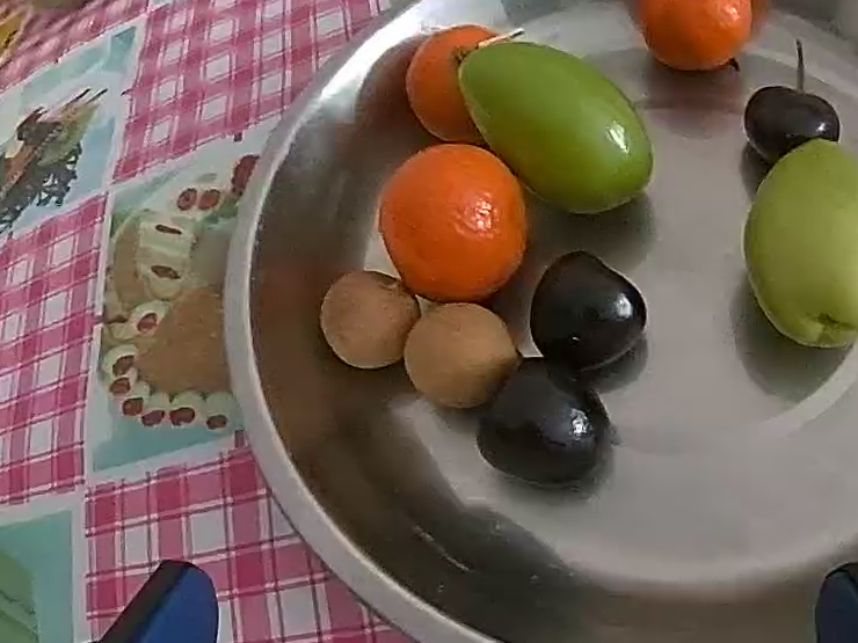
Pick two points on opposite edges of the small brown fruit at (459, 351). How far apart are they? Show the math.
True size ~ 2.6 cm
Endpoints: (426, 396), (491, 310)
Apparent size = sqrt((491 - 426)**2 + (396 - 310)**2) = 108 px
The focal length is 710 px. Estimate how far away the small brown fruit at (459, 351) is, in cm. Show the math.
Depth = focal length * true size / apparent size = 710 * 2.6 / 108 = 17.1 cm
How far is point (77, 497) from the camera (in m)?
0.194
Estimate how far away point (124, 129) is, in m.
0.265
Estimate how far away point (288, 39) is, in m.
0.262
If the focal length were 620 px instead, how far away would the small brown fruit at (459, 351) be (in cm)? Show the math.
Depth = focal length * true size / apparent size = 620 * 2.6 / 108 = 14.9 cm
